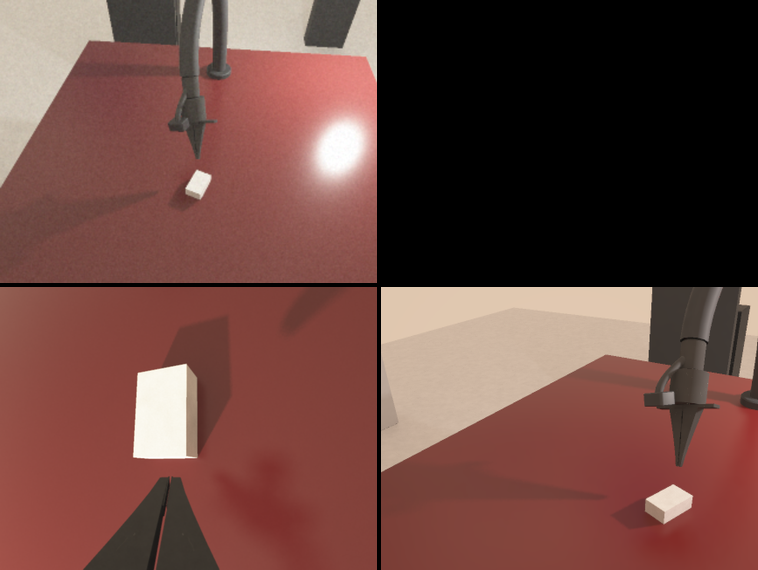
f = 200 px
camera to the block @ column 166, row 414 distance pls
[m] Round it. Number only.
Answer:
0.15
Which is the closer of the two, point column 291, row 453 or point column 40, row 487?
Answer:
point column 291, row 453
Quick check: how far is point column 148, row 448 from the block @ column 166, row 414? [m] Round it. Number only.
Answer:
0.03
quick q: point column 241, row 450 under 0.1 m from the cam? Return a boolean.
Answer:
False
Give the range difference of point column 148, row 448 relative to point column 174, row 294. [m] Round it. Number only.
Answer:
-0.05
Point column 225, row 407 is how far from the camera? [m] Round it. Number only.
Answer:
0.16
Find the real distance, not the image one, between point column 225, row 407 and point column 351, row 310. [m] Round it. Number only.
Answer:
0.11
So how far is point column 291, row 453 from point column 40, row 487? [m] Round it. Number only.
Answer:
0.24
